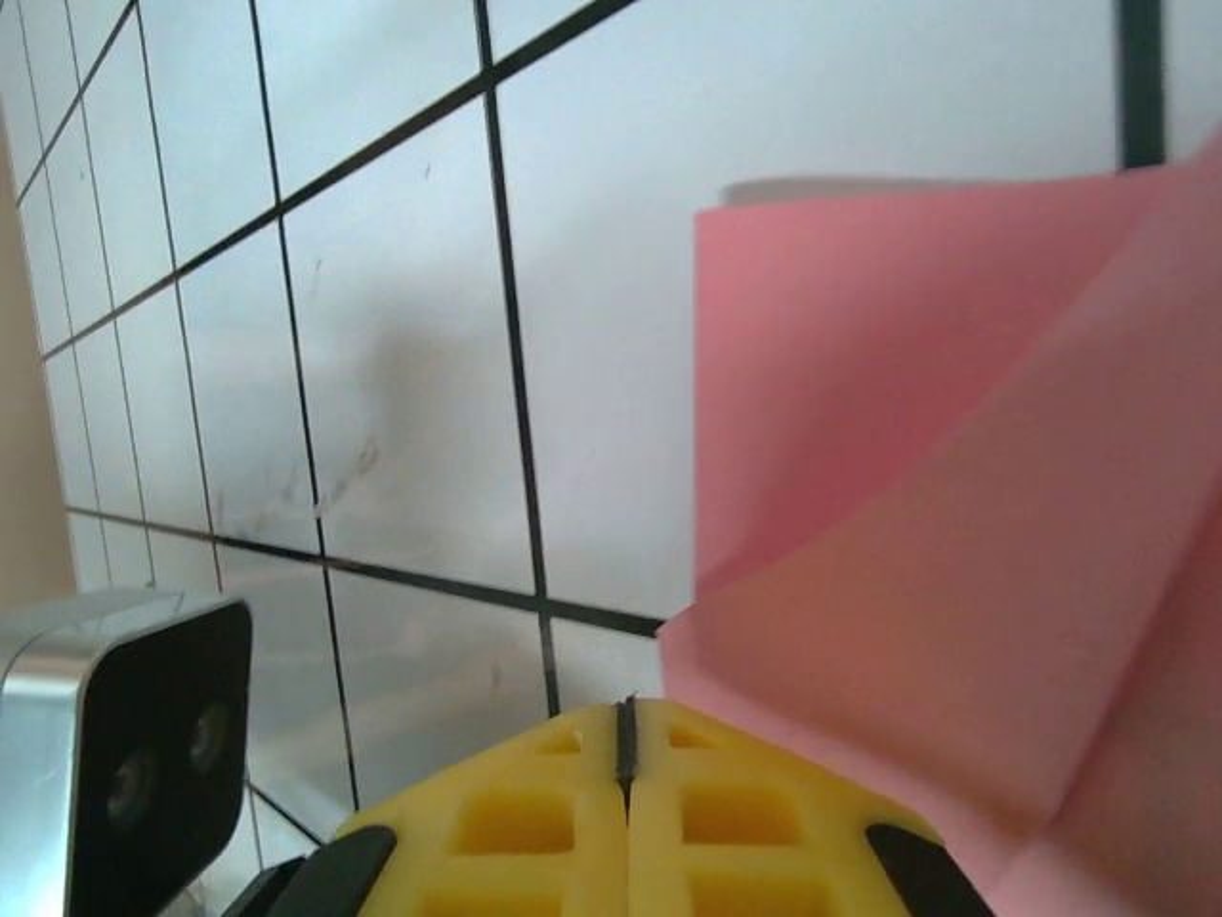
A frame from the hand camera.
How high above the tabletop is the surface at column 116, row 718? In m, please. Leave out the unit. 0.072
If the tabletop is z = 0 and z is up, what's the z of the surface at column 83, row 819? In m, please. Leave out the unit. 0.078
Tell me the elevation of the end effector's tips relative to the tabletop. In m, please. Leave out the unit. 0.029
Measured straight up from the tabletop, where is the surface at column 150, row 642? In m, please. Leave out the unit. 0.067
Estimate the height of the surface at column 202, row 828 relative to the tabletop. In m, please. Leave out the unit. 0.061
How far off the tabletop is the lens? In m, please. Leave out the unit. 0.091
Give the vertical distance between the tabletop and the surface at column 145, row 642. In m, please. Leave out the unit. 0.067
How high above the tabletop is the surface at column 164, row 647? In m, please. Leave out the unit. 0.064
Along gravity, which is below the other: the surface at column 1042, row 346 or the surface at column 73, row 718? surface at column 1042, row 346
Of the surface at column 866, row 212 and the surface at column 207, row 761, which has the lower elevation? surface at column 866, row 212
